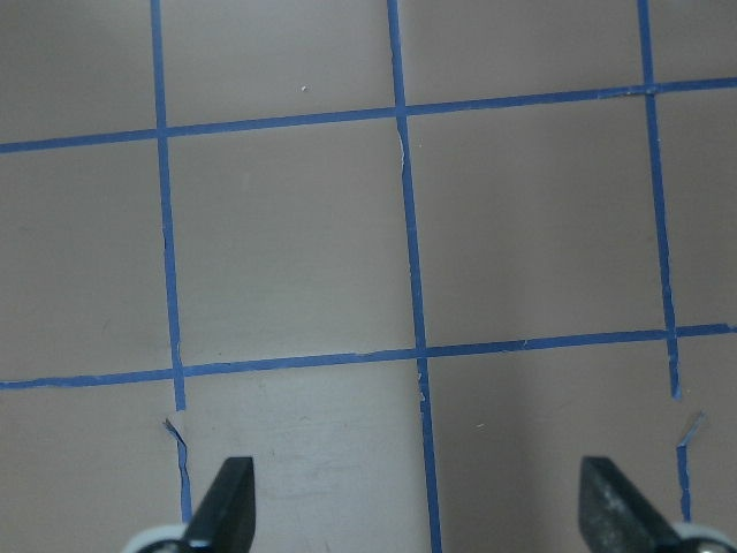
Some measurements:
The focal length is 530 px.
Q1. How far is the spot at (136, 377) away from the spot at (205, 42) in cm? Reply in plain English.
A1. Roughly 34.2 cm.

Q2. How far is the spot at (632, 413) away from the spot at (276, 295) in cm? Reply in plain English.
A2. Roughly 36.4 cm.

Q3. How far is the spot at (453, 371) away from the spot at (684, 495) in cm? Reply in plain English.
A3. Roughly 25.2 cm.

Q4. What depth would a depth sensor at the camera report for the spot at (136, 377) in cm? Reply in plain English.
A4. 53.0 cm or so.

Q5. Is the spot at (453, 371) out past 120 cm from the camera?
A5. nope

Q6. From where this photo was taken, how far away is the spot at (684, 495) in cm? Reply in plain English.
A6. Estimated at 51.2 cm.

